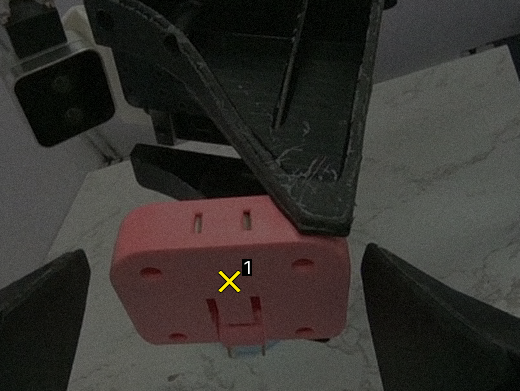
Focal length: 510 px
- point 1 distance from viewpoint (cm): 14
